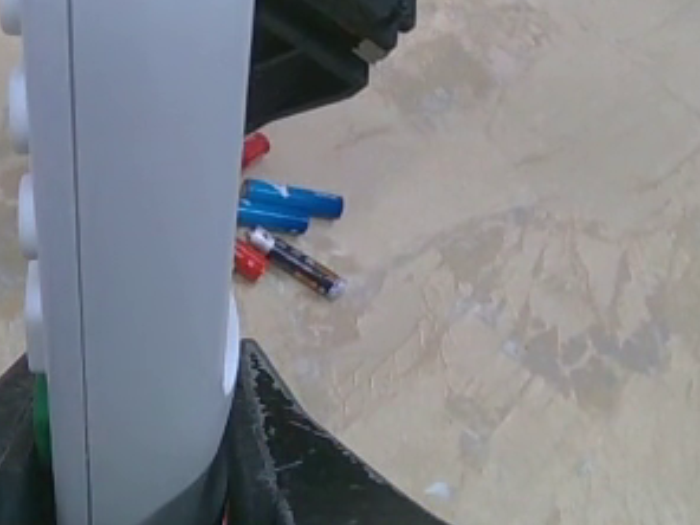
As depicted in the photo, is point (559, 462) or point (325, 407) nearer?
point (325, 407)

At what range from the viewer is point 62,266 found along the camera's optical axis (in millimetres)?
77

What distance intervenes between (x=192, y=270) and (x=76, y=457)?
0.081 ft

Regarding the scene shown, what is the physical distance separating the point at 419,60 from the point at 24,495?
40.3 centimetres

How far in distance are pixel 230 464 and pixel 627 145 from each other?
43.8cm

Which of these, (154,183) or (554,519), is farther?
(554,519)

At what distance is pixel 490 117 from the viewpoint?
46.9cm

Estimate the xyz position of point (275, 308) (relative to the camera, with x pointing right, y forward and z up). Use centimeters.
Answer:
(-3.0, 36.2, -1.8)

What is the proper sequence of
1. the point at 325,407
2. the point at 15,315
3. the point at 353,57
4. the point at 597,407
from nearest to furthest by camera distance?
the point at 353,57
the point at 15,315
the point at 325,407
the point at 597,407

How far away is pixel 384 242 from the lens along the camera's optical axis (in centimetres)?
40.2

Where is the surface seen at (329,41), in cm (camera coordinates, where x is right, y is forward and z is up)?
(-0.6, 27.0, 6.5)

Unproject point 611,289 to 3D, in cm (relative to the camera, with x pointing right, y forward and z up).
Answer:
(11.8, 44.7, -1.2)

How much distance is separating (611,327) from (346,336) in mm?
134

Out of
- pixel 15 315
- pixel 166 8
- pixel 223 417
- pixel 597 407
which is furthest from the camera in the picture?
pixel 597 407

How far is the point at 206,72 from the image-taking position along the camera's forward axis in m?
0.072

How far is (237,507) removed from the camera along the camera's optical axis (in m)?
0.098

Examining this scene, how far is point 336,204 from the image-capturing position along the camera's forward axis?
0.387m

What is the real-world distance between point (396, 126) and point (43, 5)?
14.91 inches

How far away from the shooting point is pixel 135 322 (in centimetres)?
8.3

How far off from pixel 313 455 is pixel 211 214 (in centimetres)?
3.0

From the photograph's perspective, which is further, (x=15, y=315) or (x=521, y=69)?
(x=521, y=69)

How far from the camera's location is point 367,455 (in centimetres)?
35.0

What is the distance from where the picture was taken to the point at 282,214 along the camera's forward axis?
1.223 feet
